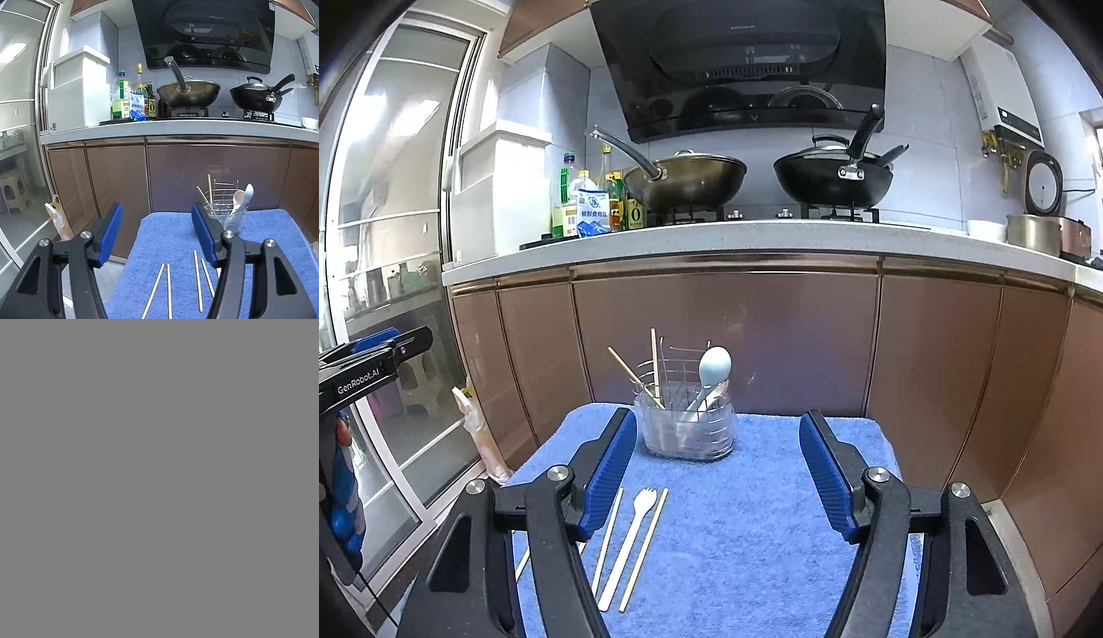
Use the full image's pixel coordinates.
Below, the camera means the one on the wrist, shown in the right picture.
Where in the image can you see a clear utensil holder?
(683, 426)

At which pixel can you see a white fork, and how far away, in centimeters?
(632,536), 28.9 centimeters

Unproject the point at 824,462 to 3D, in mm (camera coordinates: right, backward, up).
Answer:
(33, -83, -40)

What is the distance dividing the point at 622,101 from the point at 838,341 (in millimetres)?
985

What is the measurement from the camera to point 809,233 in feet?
1.382

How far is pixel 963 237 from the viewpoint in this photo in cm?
36.3

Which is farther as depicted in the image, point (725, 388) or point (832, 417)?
point (832, 417)

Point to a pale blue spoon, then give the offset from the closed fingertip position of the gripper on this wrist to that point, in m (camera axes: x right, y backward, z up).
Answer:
[715, 365], offset (-0.005, -0.241, -0.002)

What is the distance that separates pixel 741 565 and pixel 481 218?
33.59 inches

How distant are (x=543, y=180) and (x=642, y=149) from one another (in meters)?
0.424

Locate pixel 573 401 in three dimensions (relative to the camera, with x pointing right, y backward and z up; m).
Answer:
(-0.332, -0.626, -0.153)

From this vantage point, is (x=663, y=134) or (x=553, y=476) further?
(x=663, y=134)

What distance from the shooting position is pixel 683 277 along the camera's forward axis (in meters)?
0.488

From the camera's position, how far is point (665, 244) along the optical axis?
468 mm

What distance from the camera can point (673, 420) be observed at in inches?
16.06

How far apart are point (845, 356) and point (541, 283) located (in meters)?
0.605

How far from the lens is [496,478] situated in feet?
2.714

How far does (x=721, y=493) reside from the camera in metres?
0.361

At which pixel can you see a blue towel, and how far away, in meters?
[758,541], 0.282 meters

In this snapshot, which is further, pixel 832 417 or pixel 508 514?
pixel 832 417

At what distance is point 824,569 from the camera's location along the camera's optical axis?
232 millimetres
